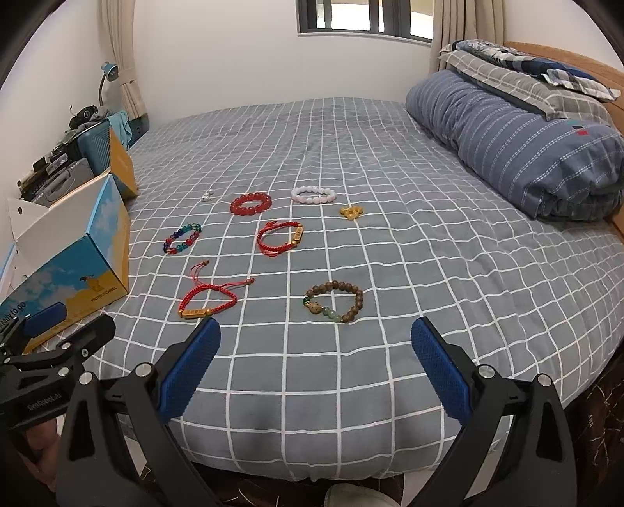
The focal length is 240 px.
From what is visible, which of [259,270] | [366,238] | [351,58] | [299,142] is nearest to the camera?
[259,270]

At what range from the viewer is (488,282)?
26.1 centimetres

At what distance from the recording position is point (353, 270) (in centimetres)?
28.9

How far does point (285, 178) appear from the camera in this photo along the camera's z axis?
0.495 meters

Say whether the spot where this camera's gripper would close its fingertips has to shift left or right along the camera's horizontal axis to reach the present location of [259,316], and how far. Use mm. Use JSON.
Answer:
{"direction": "left", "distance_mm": 64}

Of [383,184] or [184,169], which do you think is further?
[184,169]

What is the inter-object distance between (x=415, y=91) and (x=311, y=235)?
0.908 metres

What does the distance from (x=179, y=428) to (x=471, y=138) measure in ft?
2.498

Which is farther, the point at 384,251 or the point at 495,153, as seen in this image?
the point at 495,153

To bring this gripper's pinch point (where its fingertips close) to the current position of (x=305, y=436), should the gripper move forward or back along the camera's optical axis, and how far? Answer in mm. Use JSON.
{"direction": "forward", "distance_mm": 28}

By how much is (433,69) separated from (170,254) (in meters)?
1.325

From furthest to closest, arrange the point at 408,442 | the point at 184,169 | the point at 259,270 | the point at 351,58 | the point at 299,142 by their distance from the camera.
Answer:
the point at 351,58
the point at 299,142
the point at 184,169
the point at 259,270
the point at 408,442

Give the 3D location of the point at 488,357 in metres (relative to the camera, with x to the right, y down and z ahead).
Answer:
(0.176, 0.107, 0.186)

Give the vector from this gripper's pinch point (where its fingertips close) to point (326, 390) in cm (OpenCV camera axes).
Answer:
(0.5, 8.1, 5.5)

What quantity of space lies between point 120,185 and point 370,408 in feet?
2.038

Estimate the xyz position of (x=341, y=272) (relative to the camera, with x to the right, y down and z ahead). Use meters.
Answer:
(0.027, 0.022, 0.286)

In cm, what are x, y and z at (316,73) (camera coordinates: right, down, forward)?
(-1.4, -90.8, 96.2)

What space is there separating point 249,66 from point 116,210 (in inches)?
42.16

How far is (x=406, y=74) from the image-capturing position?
92.4 cm

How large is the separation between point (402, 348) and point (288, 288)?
14.1cm

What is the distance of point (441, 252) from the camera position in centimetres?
30.5

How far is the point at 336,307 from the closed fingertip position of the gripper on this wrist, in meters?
0.127

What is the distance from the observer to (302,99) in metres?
1.061

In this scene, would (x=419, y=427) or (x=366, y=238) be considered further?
(x=366, y=238)

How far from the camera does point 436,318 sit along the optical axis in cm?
23.4

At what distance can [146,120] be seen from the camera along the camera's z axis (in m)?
1.035

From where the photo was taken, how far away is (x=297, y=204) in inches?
15.80
